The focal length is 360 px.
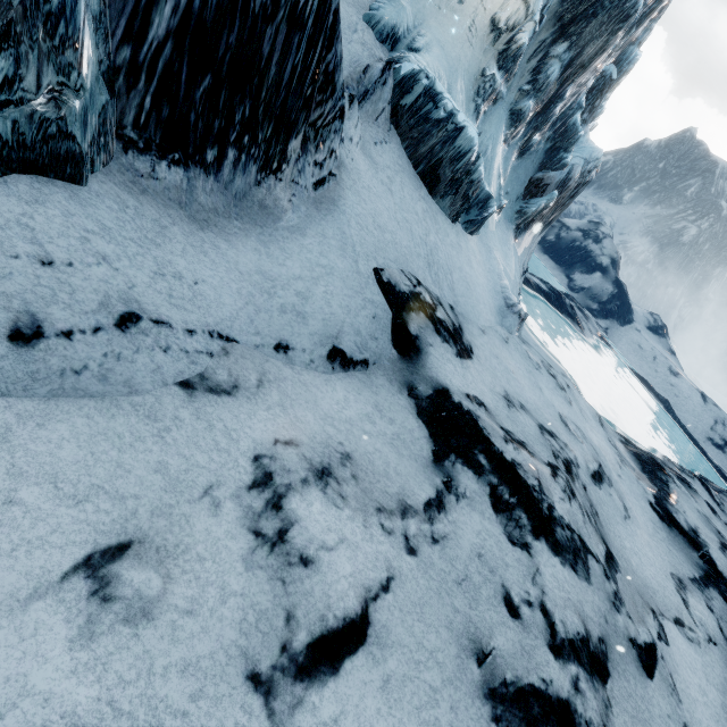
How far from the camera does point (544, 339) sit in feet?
54.1

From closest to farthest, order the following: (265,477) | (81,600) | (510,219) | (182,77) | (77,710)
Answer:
1. (77,710)
2. (81,600)
3. (265,477)
4. (182,77)
5. (510,219)

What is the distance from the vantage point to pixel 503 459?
4965 millimetres

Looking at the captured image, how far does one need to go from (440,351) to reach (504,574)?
328cm

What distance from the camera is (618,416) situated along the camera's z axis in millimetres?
17109

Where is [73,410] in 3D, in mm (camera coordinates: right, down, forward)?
(-1996, 324, 2500)

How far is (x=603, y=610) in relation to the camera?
4703 millimetres

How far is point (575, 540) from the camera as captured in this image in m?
5.00

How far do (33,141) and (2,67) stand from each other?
41cm

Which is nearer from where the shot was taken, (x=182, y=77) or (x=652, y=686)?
(x=182, y=77)

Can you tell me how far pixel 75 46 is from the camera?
241cm

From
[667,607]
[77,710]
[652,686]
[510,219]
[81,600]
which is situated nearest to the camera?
[77,710]

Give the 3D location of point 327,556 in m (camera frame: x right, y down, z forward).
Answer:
(-0.28, 1.53, 2.88)

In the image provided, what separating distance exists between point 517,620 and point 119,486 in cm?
385

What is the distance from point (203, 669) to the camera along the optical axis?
82.4 inches

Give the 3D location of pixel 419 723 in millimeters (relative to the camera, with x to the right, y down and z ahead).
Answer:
(412, 2633, 2662)

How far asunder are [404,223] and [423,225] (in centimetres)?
74

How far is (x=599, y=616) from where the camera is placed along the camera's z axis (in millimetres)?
4551

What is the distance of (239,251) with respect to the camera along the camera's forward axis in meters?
4.17

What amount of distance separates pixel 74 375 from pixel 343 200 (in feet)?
14.2

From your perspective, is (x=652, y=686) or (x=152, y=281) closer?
(x=152, y=281)

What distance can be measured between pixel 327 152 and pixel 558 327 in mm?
20019
